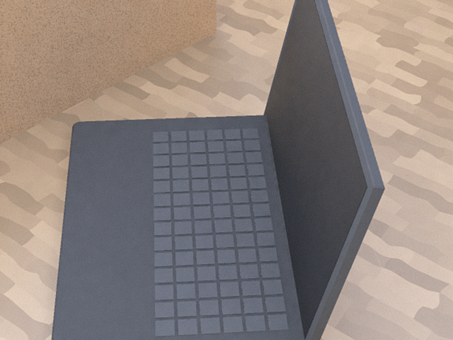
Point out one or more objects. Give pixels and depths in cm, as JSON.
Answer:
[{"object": "laptop", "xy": [222, 210], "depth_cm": 80.2}]

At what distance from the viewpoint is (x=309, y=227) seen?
0.697m

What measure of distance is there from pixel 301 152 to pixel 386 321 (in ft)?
0.541

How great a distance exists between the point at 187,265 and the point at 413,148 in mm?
294

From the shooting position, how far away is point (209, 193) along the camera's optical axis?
0.820 m

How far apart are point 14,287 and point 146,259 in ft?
0.391

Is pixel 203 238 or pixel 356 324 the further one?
pixel 203 238

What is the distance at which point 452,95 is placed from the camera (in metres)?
0.960

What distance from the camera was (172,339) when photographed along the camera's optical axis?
69.1 cm

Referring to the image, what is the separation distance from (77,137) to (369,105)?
32.7 centimetres

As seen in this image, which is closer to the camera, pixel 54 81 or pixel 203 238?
pixel 203 238

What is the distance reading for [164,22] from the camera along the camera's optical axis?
973 millimetres

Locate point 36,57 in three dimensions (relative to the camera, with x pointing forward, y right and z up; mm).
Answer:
(862, -196, 116)

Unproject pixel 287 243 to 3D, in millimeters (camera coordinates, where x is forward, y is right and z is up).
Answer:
(764, 56, -67)

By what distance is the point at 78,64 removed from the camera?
91.0cm

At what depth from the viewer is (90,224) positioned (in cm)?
78.6

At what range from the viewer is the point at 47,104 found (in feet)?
2.978

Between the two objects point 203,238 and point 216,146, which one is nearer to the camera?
point 203,238
